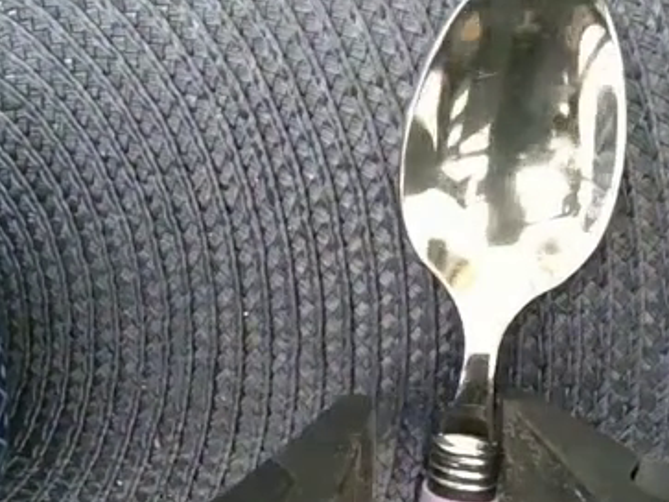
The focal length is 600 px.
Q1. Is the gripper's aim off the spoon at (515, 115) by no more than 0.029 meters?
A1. no

